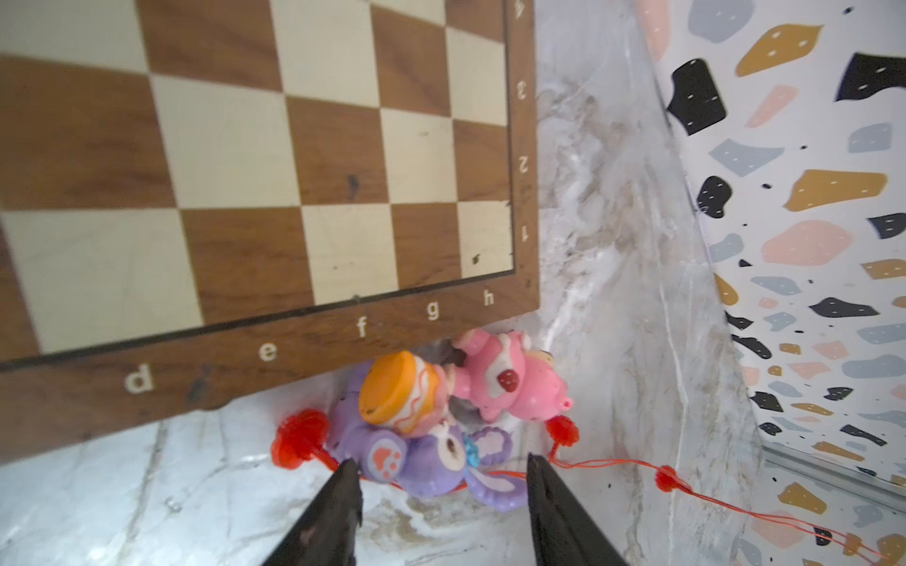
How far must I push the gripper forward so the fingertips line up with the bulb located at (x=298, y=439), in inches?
About 0.6 in along the axis.

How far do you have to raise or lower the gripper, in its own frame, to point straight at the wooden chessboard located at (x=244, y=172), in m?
For the arm to point straight at the wooden chessboard located at (x=244, y=172), its up/down shift in the gripper's own frame is 0.078 m up.

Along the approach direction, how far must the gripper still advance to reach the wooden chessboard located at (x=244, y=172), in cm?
Around 2.0 cm forward.

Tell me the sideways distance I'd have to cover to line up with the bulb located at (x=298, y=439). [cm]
My estimate is 5.1 cm to the left.

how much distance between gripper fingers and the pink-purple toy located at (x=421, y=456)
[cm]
About 1.7 cm from the pink-purple toy located at (x=421, y=456).

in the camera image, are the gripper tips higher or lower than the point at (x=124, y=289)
The gripper tips are lower in the camera image.

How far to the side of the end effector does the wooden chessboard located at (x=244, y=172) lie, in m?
Looks like 0.050 m to the left.

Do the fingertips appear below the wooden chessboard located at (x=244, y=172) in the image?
Yes.

